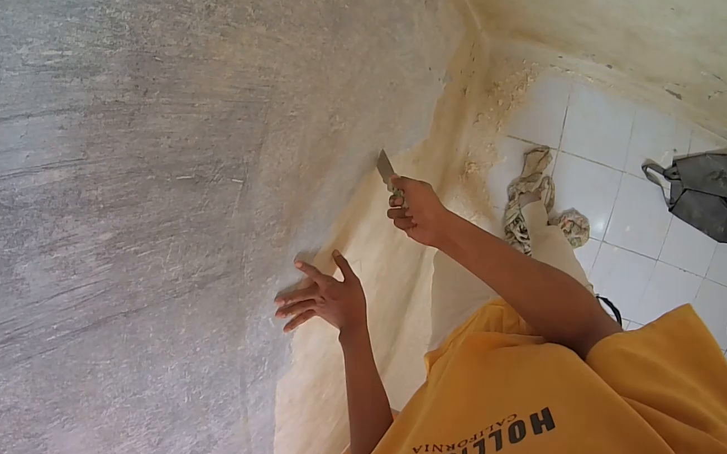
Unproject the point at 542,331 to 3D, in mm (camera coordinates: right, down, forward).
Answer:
(221, 131, 370)

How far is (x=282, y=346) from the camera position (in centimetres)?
55.3

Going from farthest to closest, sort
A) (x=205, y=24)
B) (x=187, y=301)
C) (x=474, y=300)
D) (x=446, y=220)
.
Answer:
1. (x=474, y=300)
2. (x=446, y=220)
3. (x=187, y=301)
4. (x=205, y=24)

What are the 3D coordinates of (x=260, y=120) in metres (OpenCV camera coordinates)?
(-0.106, -0.110, 0.332)

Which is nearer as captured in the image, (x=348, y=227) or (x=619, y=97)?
(x=348, y=227)

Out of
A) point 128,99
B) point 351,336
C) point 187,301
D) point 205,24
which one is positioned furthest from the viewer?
point 351,336

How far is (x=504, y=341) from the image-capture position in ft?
1.414

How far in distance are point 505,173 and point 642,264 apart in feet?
2.471

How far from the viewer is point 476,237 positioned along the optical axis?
0.443 meters

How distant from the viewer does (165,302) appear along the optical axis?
0.296 meters

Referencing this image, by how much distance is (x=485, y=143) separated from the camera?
1.337 metres

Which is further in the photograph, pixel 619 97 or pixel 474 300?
pixel 619 97

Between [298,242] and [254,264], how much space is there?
0.091m

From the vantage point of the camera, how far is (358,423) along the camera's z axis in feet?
1.573

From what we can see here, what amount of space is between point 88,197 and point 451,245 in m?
0.424

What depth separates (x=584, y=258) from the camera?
123.4 cm

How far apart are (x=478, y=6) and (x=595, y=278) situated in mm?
1168

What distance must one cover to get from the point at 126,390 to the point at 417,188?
1.529ft

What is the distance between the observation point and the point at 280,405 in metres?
0.639

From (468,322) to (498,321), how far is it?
0.090 meters

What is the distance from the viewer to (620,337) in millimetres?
265

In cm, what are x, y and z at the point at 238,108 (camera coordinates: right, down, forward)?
(-11.9, -11.3, 30.0)

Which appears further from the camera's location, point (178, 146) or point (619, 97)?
point (619, 97)
